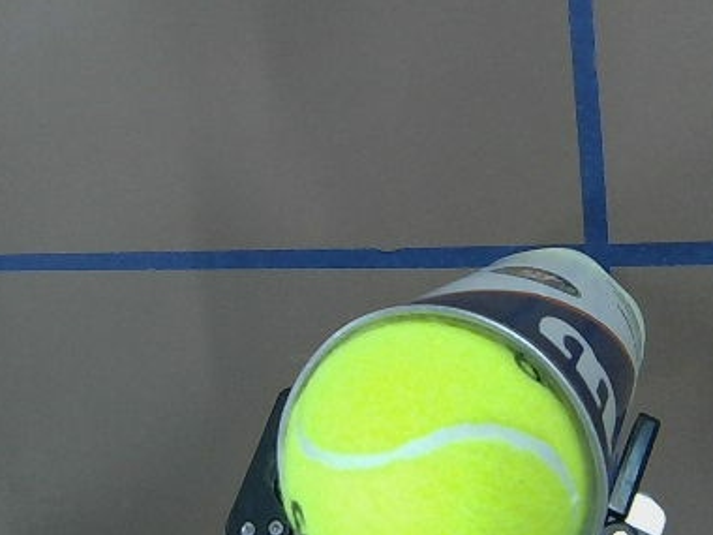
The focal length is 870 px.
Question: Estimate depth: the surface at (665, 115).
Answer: Its depth is about 0.374 metres.

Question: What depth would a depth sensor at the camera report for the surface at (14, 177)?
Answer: About 0.498 metres.

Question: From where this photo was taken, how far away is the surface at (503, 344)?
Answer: 0.187 metres, roughly.

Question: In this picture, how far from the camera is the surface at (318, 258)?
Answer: Roughly 0.436 metres.

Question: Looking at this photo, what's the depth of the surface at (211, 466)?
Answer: Somewhere near 0.469 metres.

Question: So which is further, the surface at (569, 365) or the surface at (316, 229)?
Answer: The surface at (316, 229).

